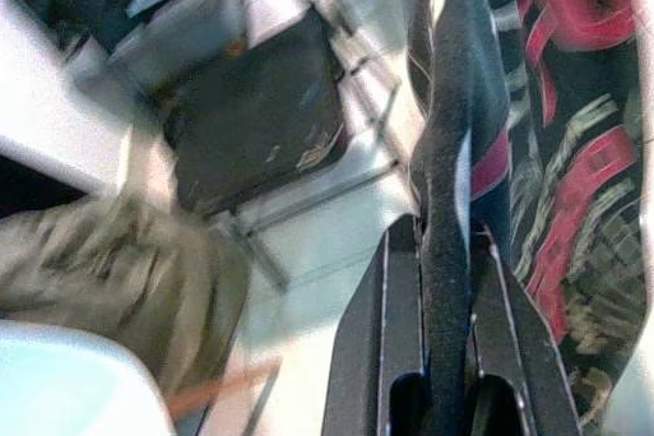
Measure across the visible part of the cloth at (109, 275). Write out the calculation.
True span ≈ 25.1 cm
Edges: (86, 330), (141, 201)
Span in the image = √((141 − 86)² + (330 − 201)²) = 140 px
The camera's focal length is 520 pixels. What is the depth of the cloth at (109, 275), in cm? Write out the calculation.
Distance from the camera = focal length × true span ÷ span in the image = 520 × 25.1 ÷ 140 = 93.2 cm
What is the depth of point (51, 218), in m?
0.95
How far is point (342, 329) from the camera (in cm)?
7.7
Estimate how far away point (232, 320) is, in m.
1.12
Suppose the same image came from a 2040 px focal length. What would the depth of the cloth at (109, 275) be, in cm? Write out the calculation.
Distance from the camera = focal length × true span ÷ span in the image = 2040 × 25.1 ÷ 140 = 365.7 cm
